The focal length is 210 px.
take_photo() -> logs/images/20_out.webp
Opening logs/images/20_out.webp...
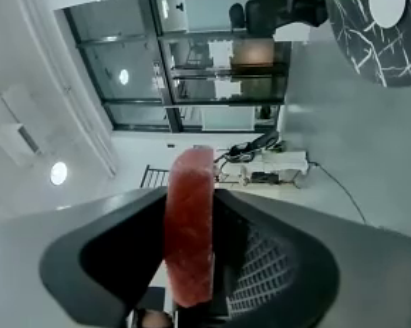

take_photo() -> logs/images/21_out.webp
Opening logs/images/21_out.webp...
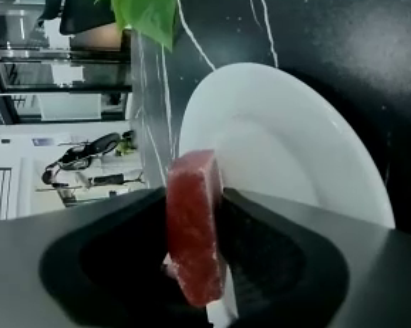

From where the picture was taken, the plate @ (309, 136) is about 0.08 m away.
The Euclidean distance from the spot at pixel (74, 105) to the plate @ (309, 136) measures 5.01 m.
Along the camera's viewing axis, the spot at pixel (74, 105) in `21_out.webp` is 4.07 m out.
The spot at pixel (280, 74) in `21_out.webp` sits 0.08 m from the camera.
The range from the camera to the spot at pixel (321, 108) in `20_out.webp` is 2.55 m.
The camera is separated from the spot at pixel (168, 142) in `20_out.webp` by 5.76 m.
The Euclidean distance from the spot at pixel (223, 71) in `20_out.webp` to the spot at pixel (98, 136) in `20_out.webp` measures 3.84 m.
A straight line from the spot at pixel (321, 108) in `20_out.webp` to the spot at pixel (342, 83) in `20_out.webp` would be 0.65 m long.
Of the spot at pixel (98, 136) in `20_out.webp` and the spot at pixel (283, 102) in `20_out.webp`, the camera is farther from the spot at pixel (98, 136) in `20_out.webp`.
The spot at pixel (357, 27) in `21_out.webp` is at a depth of 0.05 m.
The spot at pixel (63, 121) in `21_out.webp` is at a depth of 4.37 m.
